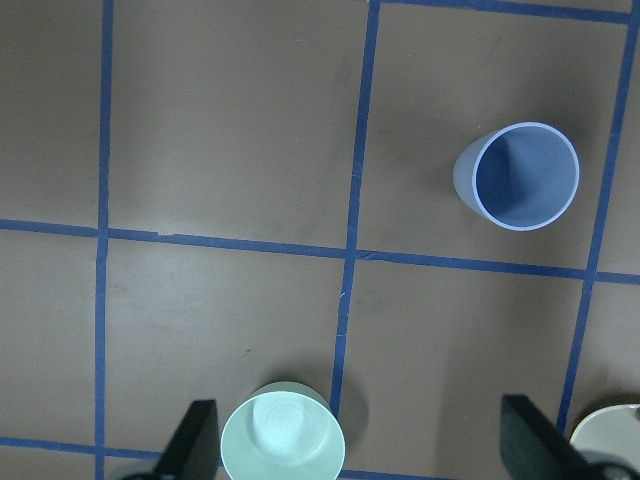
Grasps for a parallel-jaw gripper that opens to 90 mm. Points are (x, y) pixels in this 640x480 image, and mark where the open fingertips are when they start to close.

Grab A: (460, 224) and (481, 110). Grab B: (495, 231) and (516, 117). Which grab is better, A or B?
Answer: B

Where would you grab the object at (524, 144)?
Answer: [[502, 232], [518, 117]]

